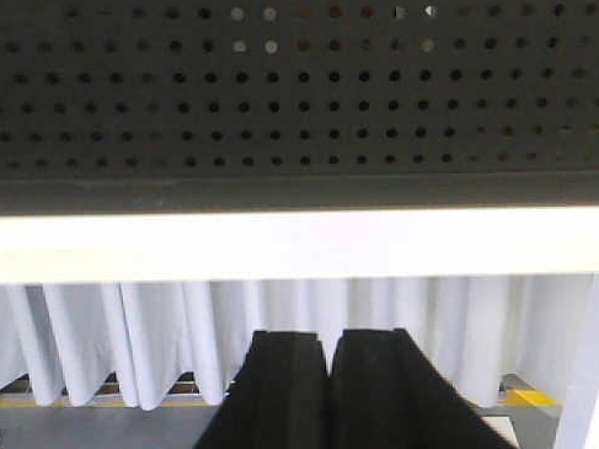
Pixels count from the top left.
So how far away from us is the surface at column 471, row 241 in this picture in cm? I'd say 34.5 centimeters.
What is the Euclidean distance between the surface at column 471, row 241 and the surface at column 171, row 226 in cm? roughly 17.3 centimeters
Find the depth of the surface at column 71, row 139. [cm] The camera is 34.0 centimeters from the surface at column 71, row 139.
